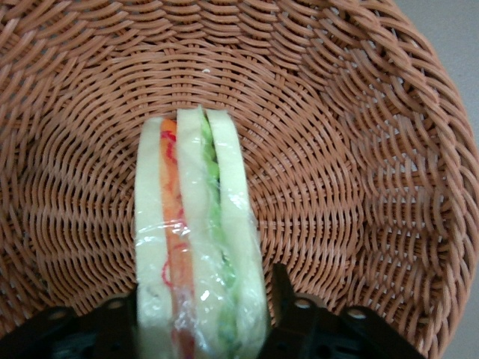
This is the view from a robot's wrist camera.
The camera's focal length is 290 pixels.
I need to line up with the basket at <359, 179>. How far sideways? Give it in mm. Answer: That's 84 mm right.
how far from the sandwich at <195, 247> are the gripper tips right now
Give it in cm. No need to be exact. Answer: Something like 6 cm.
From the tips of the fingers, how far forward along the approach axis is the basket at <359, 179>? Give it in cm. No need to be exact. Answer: 2 cm ahead.
